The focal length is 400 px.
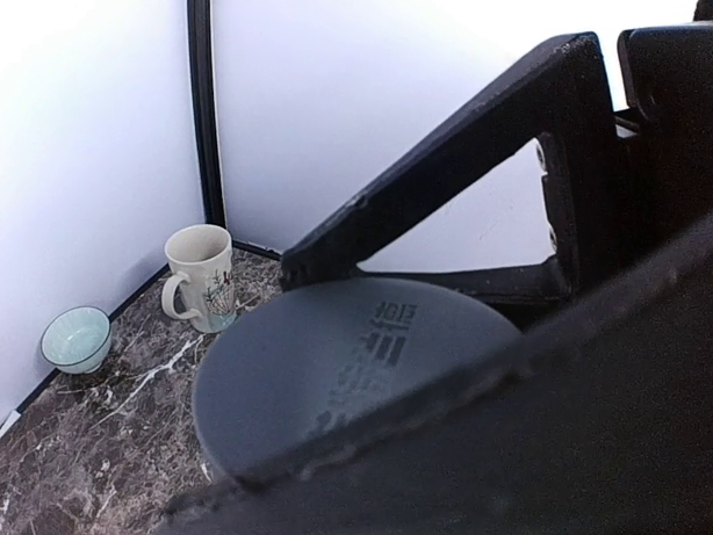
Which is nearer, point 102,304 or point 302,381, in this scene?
point 302,381

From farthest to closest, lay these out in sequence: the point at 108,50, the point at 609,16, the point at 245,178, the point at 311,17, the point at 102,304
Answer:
the point at 245,178, the point at 102,304, the point at 311,17, the point at 108,50, the point at 609,16

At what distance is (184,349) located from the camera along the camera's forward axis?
1.735ft

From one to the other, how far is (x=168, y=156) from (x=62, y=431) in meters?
0.478

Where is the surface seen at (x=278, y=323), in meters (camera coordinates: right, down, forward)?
(-0.013, 0.009, 0.063)

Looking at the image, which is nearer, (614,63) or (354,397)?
(354,397)

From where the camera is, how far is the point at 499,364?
55 millimetres

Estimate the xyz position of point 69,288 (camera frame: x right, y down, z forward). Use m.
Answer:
(-0.428, 0.031, 0.487)

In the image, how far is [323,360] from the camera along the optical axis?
5.5 centimetres

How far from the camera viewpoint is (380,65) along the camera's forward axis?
0.521m

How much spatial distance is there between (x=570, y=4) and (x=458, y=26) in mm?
156

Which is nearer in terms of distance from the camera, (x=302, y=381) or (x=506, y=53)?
(x=302, y=381)

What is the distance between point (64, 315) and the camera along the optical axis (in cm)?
47.3

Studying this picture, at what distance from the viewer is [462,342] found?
61 millimetres

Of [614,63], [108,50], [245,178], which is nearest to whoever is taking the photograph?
[614,63]

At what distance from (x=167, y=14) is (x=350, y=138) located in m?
0.371

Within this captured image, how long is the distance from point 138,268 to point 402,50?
55.7 centimetres

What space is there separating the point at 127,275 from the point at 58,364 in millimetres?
229

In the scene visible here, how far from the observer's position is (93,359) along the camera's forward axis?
43.6 cm

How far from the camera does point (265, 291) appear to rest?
639 millimetres

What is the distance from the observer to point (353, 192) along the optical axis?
65.7 centimetres

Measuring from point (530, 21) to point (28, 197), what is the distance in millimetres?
684

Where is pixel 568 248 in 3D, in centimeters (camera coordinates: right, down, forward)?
(4.5, -0.4, 7.6)
